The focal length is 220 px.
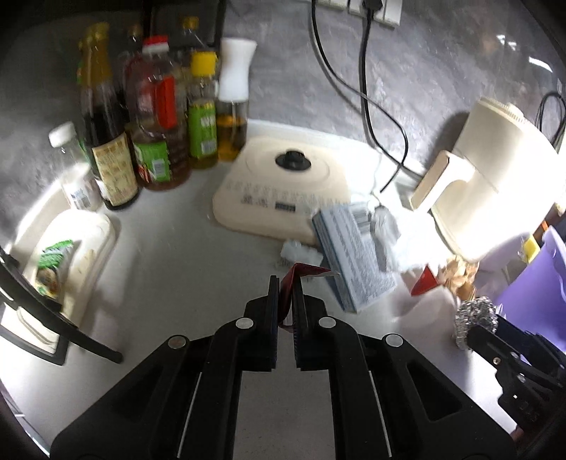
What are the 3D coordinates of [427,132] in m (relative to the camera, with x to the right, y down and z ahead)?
(0.291, -0.191, 0.336)

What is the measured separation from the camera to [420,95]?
28.8 centimetres

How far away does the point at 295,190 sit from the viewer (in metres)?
0.28

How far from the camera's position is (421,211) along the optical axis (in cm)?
30.7

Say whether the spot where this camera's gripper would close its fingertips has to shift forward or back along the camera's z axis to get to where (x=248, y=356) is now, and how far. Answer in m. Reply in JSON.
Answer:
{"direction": "back", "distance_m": 0.065}

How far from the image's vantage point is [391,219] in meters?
0.21

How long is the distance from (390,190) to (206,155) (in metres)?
0.33

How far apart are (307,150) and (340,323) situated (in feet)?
1.11

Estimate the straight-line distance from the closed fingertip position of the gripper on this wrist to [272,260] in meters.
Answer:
0.10

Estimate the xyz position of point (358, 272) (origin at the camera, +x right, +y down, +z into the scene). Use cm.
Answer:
(7.2, 4.3, 19.6)

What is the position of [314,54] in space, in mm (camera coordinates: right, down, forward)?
(53, -288, 277)

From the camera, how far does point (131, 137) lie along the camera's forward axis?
0.22m

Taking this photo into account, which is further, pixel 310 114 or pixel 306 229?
pixel 310 114

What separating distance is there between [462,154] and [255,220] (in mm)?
350

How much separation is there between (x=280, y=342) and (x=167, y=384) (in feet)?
0.47

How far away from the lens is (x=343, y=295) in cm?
19.7

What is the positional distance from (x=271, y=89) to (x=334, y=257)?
31.0 cm

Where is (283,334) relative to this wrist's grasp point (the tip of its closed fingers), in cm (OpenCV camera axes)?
(0.1, 6.1, 4.8)

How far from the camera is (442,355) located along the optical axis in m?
0.17

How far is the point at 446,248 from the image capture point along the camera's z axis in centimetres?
28.9

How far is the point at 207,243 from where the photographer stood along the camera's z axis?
233mm

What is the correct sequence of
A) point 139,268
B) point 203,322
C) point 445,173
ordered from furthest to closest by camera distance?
point 445,173, point 139,268, point 203,322

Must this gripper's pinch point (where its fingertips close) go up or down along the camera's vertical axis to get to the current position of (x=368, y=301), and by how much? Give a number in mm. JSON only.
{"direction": "down", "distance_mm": 36}

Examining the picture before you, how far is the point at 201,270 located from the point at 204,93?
23.7cm

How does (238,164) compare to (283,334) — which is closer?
(283,334)

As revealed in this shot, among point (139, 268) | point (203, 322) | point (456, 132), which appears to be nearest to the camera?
point (203, 322)
